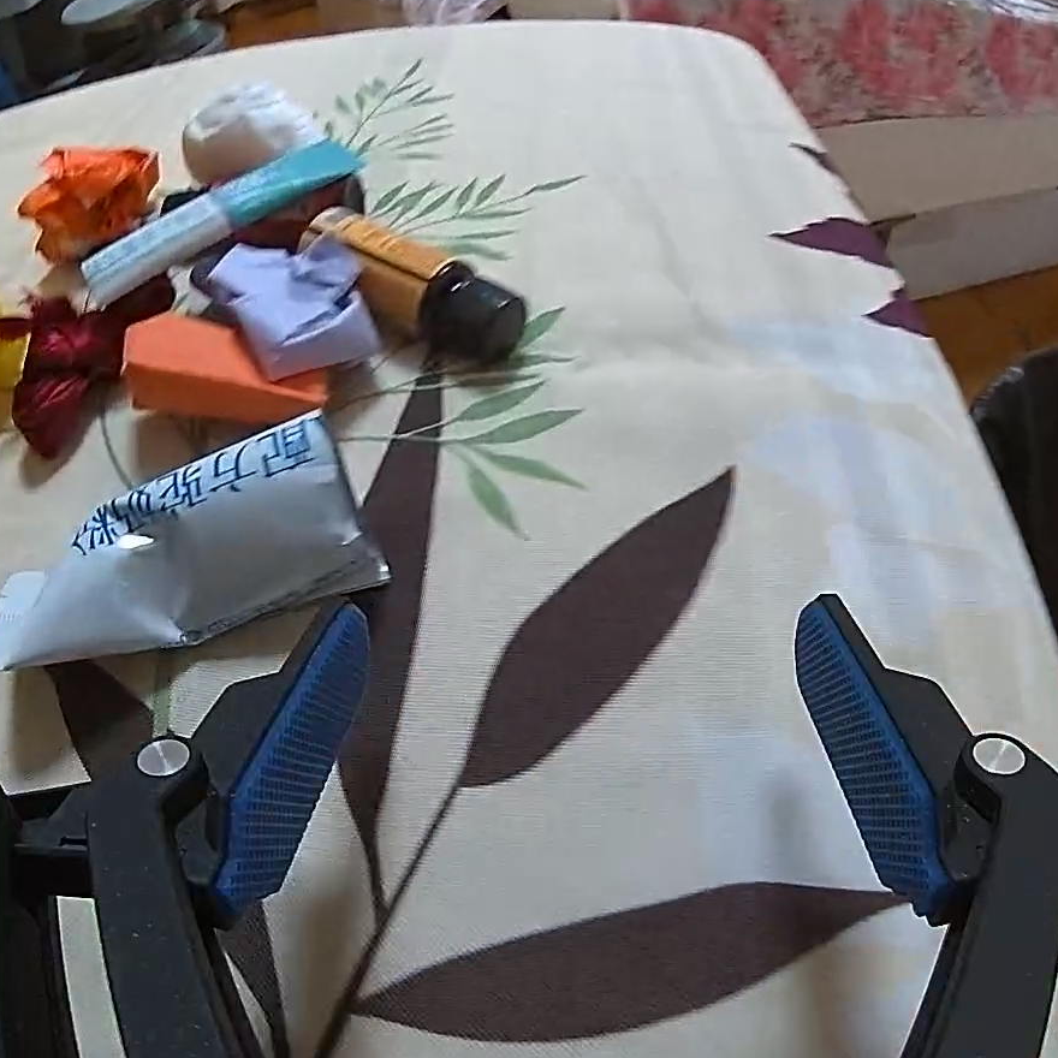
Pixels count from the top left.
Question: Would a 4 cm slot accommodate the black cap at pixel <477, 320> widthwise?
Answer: yes

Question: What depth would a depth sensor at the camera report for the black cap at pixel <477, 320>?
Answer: 18.1 cm

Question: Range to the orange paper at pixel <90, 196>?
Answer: 20.5 cm

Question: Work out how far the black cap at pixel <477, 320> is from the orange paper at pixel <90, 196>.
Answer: 15.3 cm

